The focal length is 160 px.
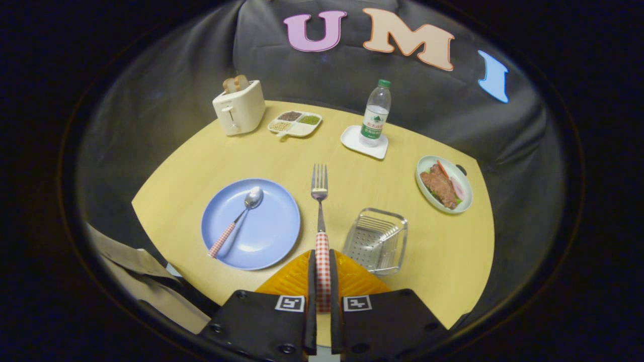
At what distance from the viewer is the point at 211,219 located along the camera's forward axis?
0.285 meters

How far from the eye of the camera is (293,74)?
0.566 meters

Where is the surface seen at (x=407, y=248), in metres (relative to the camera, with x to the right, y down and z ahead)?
(0.165, 0.142, 0.283)

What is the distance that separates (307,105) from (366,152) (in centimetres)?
39.0

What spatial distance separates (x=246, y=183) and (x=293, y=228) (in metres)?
0.157

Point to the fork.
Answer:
(320,210)

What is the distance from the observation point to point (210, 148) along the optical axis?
0.439 metres

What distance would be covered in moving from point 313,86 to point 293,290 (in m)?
0.787

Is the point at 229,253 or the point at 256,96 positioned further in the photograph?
the point at 256,96

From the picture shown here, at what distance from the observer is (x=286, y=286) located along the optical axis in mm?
81

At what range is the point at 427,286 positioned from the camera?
226 millimetres

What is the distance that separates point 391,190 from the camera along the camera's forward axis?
0.371m

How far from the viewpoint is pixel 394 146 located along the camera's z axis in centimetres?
47.2

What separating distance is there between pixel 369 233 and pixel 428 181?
21.9 cm

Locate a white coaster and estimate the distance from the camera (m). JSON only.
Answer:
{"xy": [352, 141], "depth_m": 0.469}

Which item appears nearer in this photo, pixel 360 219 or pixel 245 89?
pixel 360 219

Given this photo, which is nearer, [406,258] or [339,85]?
[406,258]

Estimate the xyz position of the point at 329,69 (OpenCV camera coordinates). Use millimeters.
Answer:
(15, -554, 502)

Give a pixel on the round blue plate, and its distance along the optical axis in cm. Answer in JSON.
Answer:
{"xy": [271, 237], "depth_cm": 28.6}

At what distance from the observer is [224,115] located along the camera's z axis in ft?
1.292
